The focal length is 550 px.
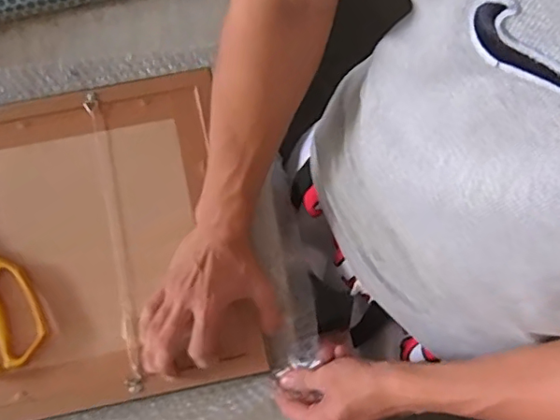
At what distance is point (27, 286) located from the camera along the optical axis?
0.53 meters

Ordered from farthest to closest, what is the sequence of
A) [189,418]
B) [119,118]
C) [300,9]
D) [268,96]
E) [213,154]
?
1. [119,118]
2. [189,418]
3. [213,154]
4. [268,96]
5. [300,9]

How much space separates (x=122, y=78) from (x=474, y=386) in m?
0.46

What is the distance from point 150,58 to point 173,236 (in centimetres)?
20.2

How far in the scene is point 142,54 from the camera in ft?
1.99

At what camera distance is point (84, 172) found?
563 millimetres

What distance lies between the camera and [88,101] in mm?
579

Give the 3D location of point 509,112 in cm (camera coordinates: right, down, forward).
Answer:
(9.7, -4.1, 23.6)

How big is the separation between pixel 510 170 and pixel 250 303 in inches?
12.16

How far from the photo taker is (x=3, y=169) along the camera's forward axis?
0.56 metres

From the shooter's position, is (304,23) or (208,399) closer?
(304,23)

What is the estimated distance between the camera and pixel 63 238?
0.54 meters

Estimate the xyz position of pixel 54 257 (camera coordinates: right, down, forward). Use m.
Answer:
(-0.221, 0.047, 0.537)

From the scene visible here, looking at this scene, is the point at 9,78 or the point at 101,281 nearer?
the point at 101,281

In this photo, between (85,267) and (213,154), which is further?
(85,267)

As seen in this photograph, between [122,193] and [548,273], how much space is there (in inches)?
16.31

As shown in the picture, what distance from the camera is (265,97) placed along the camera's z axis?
0.41m

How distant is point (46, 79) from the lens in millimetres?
597

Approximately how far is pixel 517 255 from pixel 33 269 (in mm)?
441

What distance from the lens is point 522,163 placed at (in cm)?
24.1

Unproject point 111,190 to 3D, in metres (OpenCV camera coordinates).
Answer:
(-0.172, -0.020, 0.560)

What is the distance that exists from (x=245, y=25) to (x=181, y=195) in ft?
0.78

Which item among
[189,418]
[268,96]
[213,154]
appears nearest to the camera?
[268,96]
